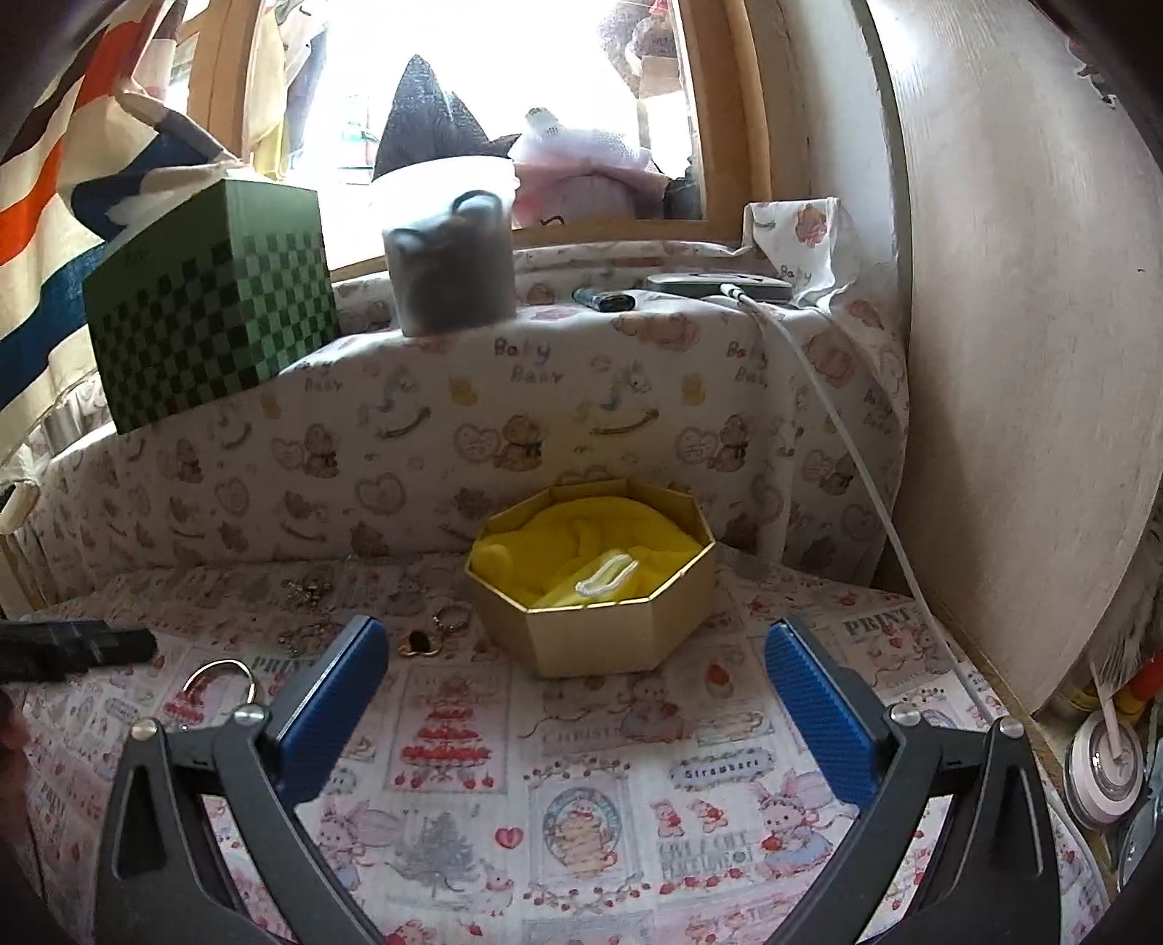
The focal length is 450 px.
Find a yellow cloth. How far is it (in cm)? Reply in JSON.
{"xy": [538, 563], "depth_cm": 23.3}
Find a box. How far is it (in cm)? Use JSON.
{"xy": [627, 634], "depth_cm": 17.3}
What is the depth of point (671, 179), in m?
0.363
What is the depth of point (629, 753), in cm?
15.3
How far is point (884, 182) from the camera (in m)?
0.193
